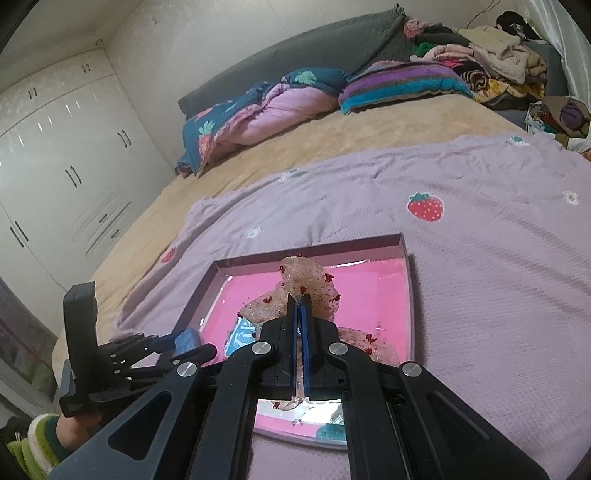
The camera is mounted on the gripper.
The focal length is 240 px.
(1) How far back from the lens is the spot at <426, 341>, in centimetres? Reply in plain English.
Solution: In camera coordinates, the spot at <426, 341> has a depth of 18.4 cm.
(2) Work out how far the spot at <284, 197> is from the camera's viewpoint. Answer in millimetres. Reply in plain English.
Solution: The spot at <284, 197> is at a depth of 514 mm.
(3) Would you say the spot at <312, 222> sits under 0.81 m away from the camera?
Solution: Yes
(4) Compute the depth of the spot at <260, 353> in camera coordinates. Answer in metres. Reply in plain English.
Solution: The camera sees the spot at <260, 353> at a depth of 0.075 m.
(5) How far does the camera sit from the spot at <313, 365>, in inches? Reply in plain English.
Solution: The spot at <313, 365> sits 2.9 in from the camera.
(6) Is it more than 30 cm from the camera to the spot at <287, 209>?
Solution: Yes
